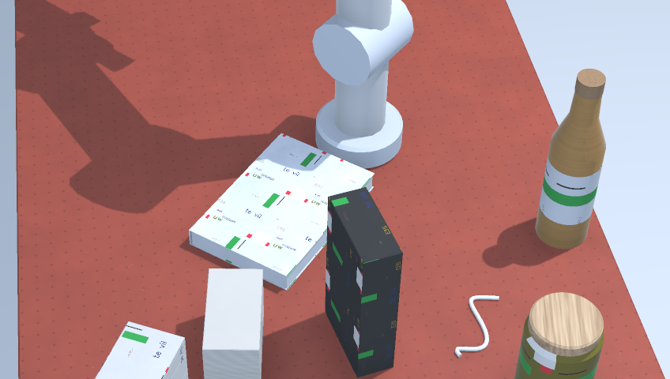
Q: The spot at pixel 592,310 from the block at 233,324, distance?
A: Close to 1.2 ft.
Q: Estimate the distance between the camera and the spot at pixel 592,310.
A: Its depth is about 4.5 ft.
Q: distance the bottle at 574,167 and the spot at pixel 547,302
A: 0.6 ft
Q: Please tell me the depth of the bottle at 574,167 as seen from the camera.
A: Looks like 4.9 ft.
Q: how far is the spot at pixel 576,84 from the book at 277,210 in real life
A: I'd say 1.2 ft.
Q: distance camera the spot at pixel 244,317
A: Its depth is about 4.6 ft.
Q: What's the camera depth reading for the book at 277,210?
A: Depth: 5.2 ft.
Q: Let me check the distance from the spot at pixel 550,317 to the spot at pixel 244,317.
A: ~1.0 ft
